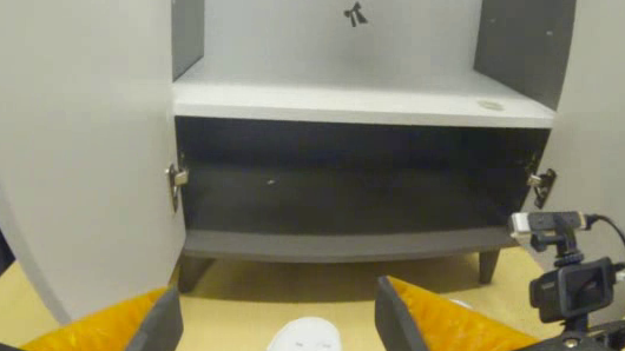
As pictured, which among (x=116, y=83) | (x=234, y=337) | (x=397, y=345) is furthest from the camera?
(x=234, y=337)

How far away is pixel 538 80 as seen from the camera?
44.4 centimetres

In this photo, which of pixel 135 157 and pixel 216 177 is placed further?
pixel 216 177

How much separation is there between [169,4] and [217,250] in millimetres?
319

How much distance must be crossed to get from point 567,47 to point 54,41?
52.1cm

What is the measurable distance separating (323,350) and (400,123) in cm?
30.2

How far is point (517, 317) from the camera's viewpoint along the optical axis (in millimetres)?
471

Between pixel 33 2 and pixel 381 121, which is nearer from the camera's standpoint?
pixel 33 2

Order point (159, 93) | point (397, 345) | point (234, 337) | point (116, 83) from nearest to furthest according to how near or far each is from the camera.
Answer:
point (397, 345) < point (116, 83) < point (159, 93) < point (234, 337)

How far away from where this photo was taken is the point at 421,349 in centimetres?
10.2

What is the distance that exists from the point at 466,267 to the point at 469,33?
0.454 m

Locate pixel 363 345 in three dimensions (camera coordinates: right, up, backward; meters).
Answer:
(0.070, -0.256, -0.445)

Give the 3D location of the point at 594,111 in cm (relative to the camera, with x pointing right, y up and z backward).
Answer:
(32.9, 6.2, -34.0)

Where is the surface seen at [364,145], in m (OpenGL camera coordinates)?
(0.090, 0.057, -0.641)

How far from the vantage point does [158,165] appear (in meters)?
0.339

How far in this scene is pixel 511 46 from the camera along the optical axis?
493 millimetres

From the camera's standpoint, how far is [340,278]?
560 millimetres

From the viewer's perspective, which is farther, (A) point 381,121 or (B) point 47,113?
(A) point 381,121

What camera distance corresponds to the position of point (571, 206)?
1.244 feet

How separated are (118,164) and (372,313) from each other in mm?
405

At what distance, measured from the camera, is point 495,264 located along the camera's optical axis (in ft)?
1.722

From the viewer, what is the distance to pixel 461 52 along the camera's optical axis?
597 millimetres

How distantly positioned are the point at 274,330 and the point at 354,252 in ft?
0.532
